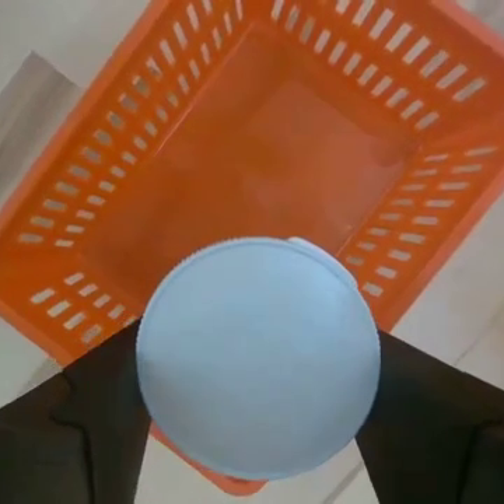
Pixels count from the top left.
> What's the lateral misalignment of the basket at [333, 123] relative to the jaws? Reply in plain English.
Compared with the fingertips, the basket at [333, 123] sits off to the side by 4.3 centimetres to the right.
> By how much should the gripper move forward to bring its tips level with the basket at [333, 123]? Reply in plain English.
The along-axis distance from the fingertips to the basket at [333, 123] works out to 9.5 centimetres.
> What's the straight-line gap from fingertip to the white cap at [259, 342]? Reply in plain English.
The gap between the jaw tips and the white cap at [259, 342] is about 3.0 centimetres.
